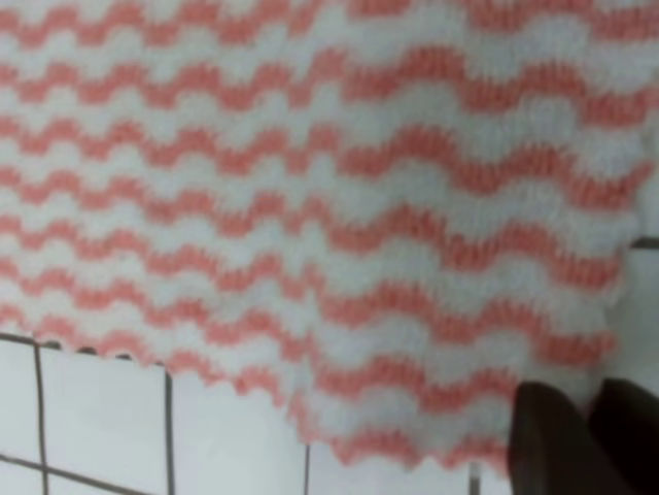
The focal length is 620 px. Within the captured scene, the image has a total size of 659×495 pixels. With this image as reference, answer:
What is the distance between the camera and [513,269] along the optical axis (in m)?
0.137

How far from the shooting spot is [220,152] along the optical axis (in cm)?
16.5

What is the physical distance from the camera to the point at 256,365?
0.549 feet

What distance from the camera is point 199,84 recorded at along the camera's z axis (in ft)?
0.540

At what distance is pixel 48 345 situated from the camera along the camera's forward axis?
201mm

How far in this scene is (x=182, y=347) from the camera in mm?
174

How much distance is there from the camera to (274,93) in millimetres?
157

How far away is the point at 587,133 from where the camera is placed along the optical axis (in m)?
0.130

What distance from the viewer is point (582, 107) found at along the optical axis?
0.130 meters

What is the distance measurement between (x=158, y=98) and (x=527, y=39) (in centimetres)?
9.4

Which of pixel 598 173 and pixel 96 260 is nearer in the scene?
pixel 598 173

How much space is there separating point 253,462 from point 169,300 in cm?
5.1

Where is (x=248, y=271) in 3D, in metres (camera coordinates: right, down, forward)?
(-0.018, 0.002, 0.165)

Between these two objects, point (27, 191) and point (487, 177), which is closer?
point (487, 177)

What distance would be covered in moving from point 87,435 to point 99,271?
55 mm

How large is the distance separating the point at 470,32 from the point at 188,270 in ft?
0.303

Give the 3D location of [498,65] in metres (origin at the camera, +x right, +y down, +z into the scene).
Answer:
(0.038, -0.042, 0.134)

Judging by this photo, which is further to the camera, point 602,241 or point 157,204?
point 157,204

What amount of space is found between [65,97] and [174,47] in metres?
0.039

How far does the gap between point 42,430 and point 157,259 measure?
7.9cm

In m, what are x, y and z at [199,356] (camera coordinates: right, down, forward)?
(-0.033, 0.025, 0.173)
